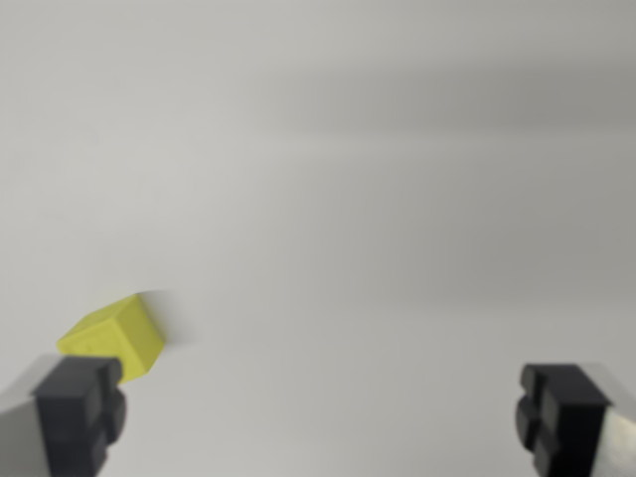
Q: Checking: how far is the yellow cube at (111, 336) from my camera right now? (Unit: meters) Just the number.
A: 0.400
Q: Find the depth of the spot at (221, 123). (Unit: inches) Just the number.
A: 16.1
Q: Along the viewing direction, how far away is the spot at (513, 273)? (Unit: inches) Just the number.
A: 17.6
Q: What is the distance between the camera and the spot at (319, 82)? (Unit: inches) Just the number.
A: 15.9
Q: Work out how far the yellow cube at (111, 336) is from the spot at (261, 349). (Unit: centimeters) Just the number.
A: 12.9
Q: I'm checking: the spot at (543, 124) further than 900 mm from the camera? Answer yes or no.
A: no
